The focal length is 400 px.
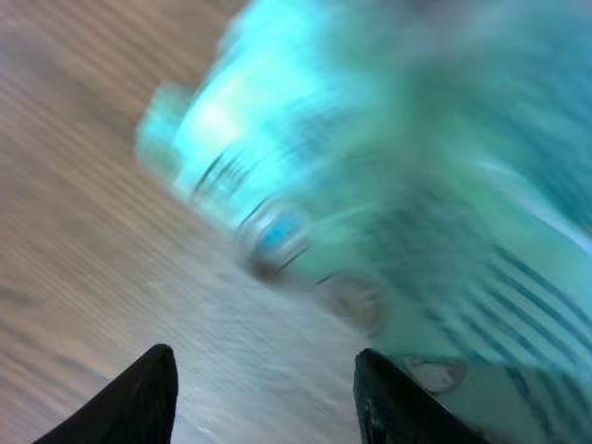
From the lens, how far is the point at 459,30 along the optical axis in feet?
0.260

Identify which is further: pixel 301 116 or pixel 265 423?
pixel 265 423

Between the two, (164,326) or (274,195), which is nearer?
(274,195)

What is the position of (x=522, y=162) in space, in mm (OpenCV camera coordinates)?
(46, -12, 85)

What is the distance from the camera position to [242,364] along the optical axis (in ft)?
0.420

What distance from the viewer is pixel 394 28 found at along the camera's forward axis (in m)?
0.082

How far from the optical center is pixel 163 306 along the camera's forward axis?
0.424ft

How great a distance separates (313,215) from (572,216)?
5.4 centimetres

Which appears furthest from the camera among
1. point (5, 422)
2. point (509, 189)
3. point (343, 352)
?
point (5, 422)

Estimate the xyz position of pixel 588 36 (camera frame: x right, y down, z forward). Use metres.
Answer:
(0.053, -0.033, 0.075)

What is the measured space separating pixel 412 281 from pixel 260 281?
42mm

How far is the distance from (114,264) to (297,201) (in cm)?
7.0

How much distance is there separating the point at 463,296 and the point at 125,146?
9.9cm

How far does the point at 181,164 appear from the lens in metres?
0.110

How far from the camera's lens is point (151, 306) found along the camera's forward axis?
13.1 cm

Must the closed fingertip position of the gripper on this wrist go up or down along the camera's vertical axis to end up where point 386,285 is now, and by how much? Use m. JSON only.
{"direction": "up", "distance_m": 0.019}

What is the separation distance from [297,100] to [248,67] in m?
0.015

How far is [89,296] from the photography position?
0.452 ft

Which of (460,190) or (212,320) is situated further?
(212,320)

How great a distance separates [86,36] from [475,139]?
101 millimetres

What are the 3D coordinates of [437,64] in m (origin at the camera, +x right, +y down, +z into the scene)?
(0.028, -0.032, 0.082)

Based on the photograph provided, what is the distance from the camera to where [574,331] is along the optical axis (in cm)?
9.3

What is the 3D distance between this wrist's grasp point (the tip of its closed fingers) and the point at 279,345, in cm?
2.7

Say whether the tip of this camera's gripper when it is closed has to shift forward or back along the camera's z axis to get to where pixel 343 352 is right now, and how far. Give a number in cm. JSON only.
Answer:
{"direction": "forward", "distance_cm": 2.1}

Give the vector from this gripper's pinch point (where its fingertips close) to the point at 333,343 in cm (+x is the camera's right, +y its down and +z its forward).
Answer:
(1.7, 0.0, 2.1)

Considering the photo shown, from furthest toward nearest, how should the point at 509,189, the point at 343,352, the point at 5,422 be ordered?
the point at 5,422, the point at 343,352, the point at 509,189

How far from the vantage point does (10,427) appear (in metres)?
0.185
